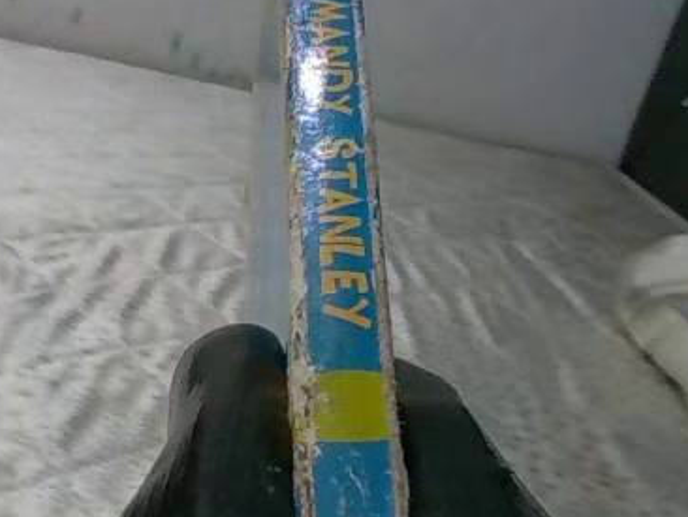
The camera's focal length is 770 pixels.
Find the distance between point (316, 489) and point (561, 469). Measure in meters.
0.473m
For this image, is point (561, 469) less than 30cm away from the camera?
no
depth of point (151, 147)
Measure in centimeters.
93.2cm
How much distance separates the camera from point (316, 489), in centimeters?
6.1cm
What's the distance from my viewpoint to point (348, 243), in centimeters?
7.4cm
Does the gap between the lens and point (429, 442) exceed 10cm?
no
